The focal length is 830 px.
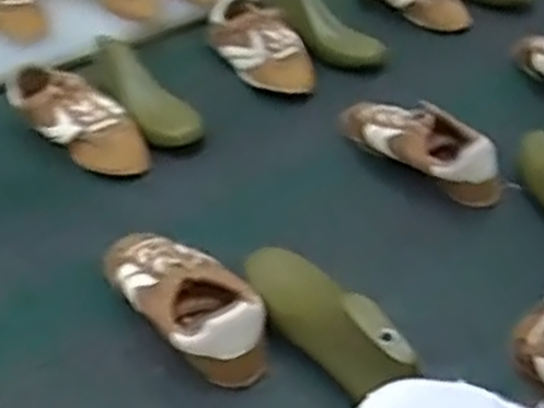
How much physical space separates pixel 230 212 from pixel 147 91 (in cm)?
23.9

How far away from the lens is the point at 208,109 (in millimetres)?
1103

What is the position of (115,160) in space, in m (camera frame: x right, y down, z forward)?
(-0.184, -0.052, 0.997)

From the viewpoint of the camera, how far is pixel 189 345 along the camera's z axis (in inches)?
27.80

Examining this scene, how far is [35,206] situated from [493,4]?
2.428ft

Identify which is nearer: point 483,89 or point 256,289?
point 256,289

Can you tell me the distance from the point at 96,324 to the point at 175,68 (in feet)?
1.674

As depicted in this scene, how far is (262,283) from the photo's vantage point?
769mm

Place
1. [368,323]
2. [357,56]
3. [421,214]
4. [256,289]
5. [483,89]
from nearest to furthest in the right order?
[368,323] → [256,289] → [421,214] → [357,56] → [483,89]

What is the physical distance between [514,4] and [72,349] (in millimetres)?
841

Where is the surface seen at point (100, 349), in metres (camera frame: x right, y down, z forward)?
(-0.158, 0.135, 0.781)

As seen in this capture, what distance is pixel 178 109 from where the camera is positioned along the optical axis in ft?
3.396

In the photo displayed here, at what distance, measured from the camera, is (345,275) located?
834 millimetres

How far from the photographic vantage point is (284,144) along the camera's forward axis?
0.993 meters

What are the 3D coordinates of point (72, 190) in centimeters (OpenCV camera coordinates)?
(-23.1, -1.5, 98.6)

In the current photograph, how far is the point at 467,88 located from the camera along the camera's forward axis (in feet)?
4.301

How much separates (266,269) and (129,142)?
0.999 feet

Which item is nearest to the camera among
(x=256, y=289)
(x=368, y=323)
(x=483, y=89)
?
(x=368, y=323)

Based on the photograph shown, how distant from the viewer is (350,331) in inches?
26.37

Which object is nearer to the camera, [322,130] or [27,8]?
[322,130]

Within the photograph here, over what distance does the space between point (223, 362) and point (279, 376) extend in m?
0.050

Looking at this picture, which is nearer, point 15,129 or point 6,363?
point 6,363

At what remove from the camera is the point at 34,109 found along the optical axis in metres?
1.044
